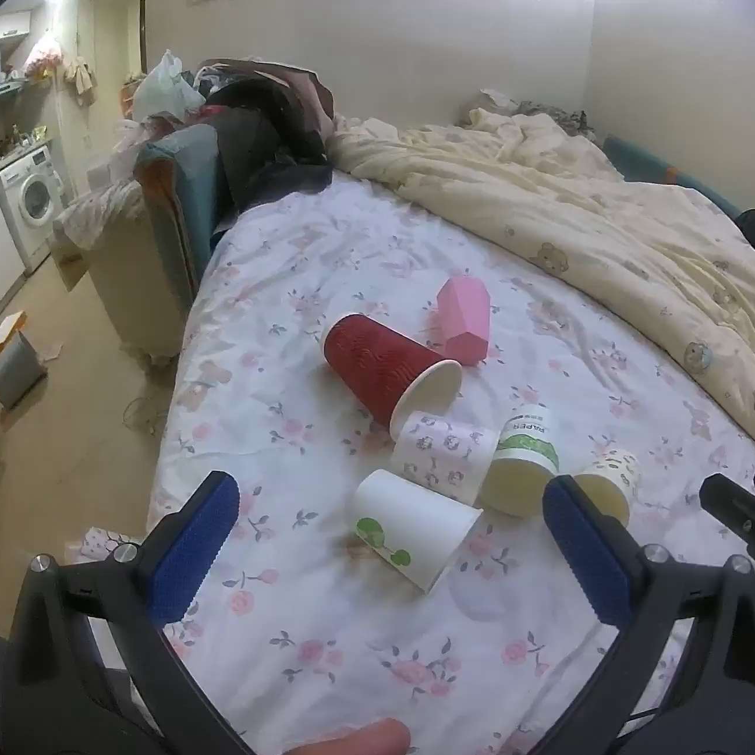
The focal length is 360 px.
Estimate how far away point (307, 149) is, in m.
0.931
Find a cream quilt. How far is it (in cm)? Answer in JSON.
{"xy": [651, 251], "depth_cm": 54.2}
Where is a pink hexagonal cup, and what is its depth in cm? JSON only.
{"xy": [463, 300], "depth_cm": 39.9}
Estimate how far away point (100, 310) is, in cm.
113.8
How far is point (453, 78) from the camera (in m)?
1.138
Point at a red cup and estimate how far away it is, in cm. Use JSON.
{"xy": [395, 376], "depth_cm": 28.4}
